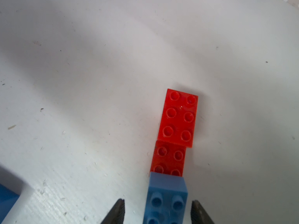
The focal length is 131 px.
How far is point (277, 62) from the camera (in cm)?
19.9
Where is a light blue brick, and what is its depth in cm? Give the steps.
Position in the image: (166, 198)
Edge pixels: (146, 197), (186, 203)
Size in pixels = √((186 − 146)² + (203 − 197)²) = 40 px
True size ≈ 3.0 cm
Distance from the camera = focal length × true size ÷ size in pixels = 131 × 3.0 ÷ 40 = 9.8 cm
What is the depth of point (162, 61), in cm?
18.4
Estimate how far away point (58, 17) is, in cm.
19.4
